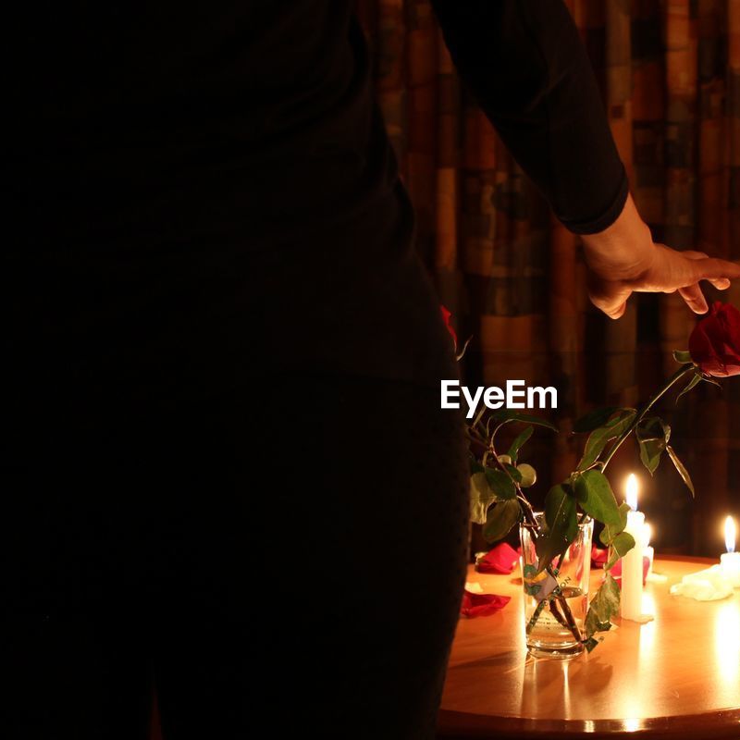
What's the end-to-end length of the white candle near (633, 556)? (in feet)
0.5 ft
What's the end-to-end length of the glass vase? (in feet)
0.4 ft
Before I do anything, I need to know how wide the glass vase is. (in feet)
0.2 ft
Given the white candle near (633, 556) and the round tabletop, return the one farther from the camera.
the white candle
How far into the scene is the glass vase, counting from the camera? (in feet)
4.5 ft
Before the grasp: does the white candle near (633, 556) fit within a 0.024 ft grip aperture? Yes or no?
no
